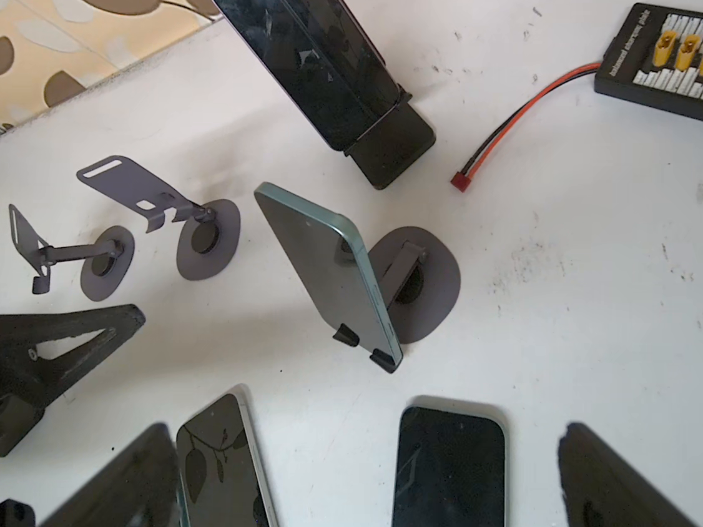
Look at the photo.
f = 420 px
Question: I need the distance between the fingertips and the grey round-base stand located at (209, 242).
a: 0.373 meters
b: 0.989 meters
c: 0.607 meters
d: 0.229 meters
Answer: a: 0.373 meters

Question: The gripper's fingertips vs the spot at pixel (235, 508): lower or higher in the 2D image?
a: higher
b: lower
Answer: a: higher

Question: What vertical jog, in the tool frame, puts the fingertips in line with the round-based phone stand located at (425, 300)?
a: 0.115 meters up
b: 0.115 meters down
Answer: b: 0.115 meters down

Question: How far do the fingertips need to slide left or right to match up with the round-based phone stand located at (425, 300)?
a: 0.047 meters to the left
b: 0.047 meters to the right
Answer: b: 0.047 meters to the right

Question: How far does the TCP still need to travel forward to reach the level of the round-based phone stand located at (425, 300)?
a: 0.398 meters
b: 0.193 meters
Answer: b: 0.193 meters

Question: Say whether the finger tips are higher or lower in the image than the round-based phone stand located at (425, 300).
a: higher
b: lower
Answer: b: lower

